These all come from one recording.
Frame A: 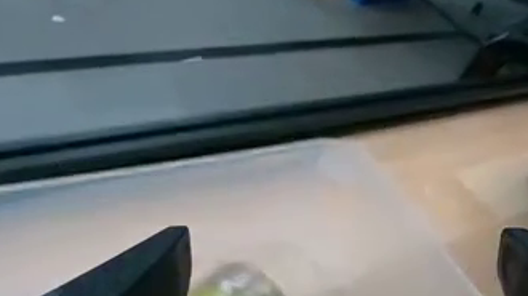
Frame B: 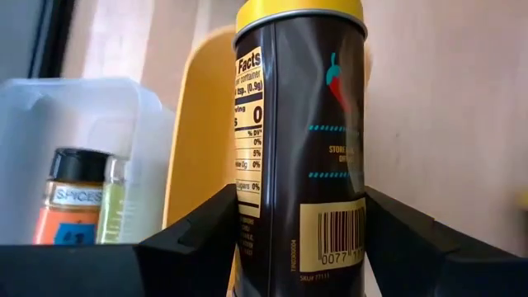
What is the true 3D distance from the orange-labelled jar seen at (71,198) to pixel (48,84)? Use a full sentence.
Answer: The distance of the orange-labelled jar seen at (71,198) from pixel (48,84) is about 0.08 m.
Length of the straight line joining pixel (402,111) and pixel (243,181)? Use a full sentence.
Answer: The distance of pixel (402,111) from pixel (243,181) is about 0.14 m.
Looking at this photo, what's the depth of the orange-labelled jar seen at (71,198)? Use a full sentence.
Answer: Relative to the camera, the orange-labelled jar seen at (71,198) sits at a depth of 0.19 m.
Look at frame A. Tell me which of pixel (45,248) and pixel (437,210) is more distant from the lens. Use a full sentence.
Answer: Between pixel (437,210) and pixel (45,248), the one that lies farther from the camera is pixel (437,210).
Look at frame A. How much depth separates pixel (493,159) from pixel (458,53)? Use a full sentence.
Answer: The depth of pixel (458,53) exceeds that of pixel (493,159) by 2.31 m.
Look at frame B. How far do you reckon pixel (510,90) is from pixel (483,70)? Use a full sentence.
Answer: The distance from pixel (510,90) to pixel (483,70) is 0.02 m.
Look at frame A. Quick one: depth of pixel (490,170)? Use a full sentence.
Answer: The range from the camera to pixel (490,170) is 0.38 m.
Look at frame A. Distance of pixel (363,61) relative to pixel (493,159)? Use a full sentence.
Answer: The 3D distance between pixel (493,159) and pixel (363,61) comes to 2.04 m.
